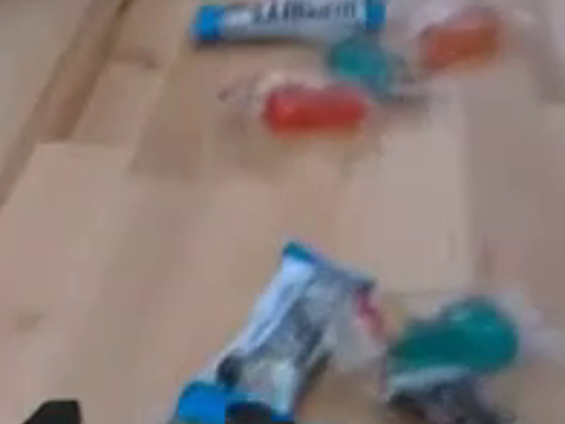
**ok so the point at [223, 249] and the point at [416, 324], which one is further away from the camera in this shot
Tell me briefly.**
The point at [223, 249], by depth.

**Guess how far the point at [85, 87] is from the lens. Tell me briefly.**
Depth: 0.447 m.

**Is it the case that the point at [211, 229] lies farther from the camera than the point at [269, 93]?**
no

